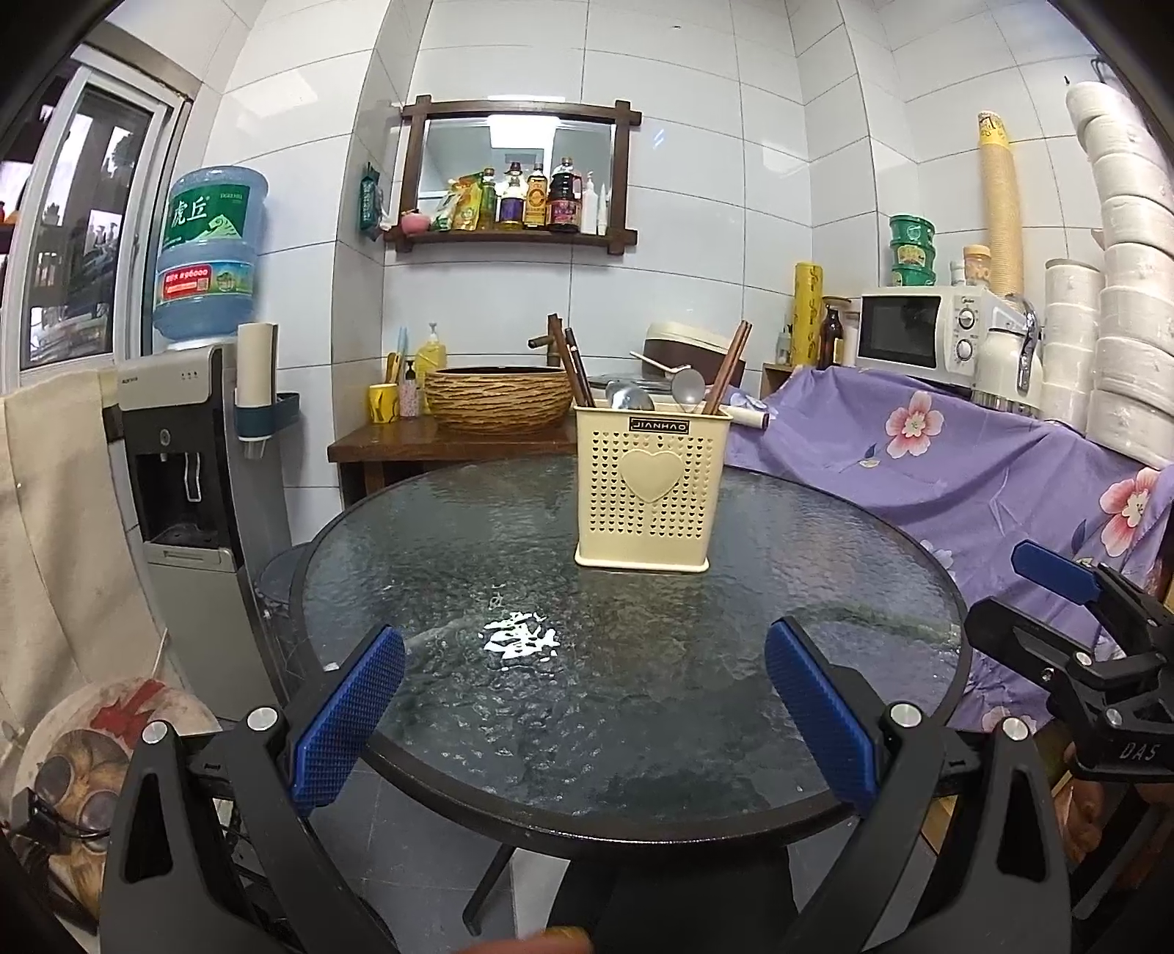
Query: Edge to edge, how wide is the cream perforated utensil caddy?
Result: 131 millimeters
Query: Which one's further back, the microwave or the purple flowered cloth?
Result: the microwave
Query: What's the camera's distance to the cream perforated utensil caddy?
Result: 415 millimeters
Query: Depth of the woven basket from the viewer?
Result: 967 millimeters
